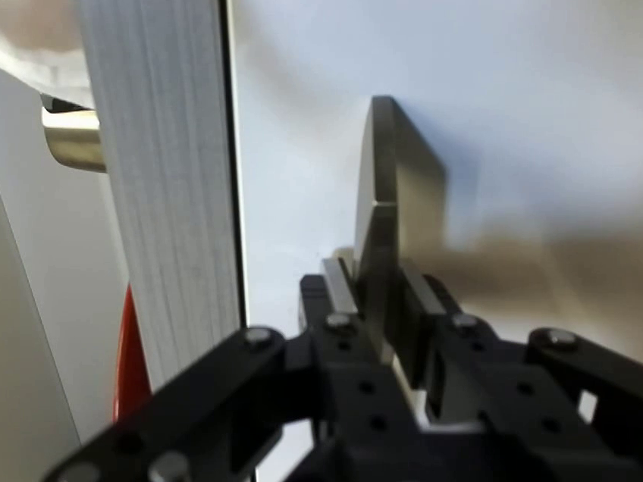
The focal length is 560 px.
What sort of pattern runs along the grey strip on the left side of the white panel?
It has fine streaks running along its length, like wood grain or brushed metal.

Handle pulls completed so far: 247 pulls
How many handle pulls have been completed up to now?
So far, 247 pulls have been completed.

As seen in the photo, which lies farther from the camera: the handle @ (382, 165) or the surface at (600, 246)? Reply in plain English.
Ranking the handle @ (382, 165) and the surface at (600, 246) by depth, the farther comes out as the surface at (600, 246).

Checking: how far is the surface at (340, 233) from my camera right now, in m? Reply in plain English.
Along the camera's viewing axis, the surface at (340, 233) is 0.175 metres out.

Given 0.6 metres, is the surface at (73, 320) nearer the camera than that? Yes or no?
no

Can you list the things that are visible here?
There's a black gripper with screws, an angular metal handle, a white panel with a grey streaked edge, another shiny metal piece at the left, part of something red, and a pale rounded object in the top left corner.

Is distance camera to the surface at (632, 87) smaller than 0.1 metres? Yes or no?
no

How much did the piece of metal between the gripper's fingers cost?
The photo can't tell us what it cost.

